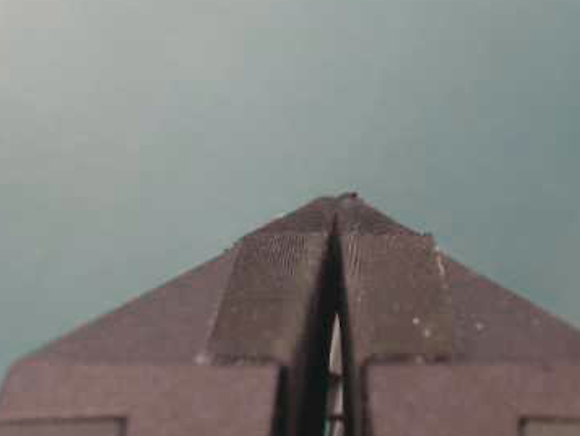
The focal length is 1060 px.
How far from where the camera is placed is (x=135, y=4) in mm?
236

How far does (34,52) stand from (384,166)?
0.078 m

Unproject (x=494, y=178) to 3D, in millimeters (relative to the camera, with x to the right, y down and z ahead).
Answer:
(44, -9, 225)

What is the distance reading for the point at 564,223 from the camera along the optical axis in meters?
0.221

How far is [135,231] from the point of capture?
0.680 ft

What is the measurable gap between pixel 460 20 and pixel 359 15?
2.4 centimetres

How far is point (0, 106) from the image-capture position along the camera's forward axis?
0.219 meters

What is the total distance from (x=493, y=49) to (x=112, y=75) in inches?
3.36

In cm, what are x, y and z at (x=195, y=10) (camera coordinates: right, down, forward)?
(-2.1, -4.6, 23.7)

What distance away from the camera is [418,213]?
0.219 m

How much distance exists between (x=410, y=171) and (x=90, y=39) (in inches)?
2.94

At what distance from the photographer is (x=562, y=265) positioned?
0.709ft

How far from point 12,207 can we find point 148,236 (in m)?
0.027

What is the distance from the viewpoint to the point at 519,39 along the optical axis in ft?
0.792

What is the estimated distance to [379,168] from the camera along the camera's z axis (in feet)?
0.731

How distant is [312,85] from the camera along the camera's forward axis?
9.09 inches

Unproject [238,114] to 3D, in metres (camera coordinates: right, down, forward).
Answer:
(-0.011, -0.022, 0.225)

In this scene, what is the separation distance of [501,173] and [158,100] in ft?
0.245
